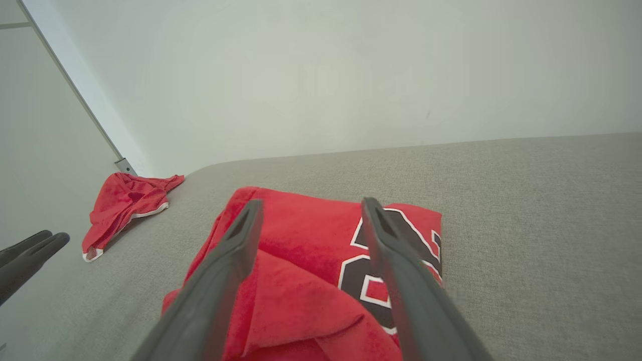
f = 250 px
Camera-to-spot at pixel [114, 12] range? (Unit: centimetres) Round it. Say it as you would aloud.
seventy centimetres
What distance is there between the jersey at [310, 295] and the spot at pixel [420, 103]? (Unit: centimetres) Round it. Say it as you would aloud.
forty-nine centimetres
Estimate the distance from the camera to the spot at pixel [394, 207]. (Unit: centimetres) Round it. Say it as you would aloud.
twenty-one centimetres
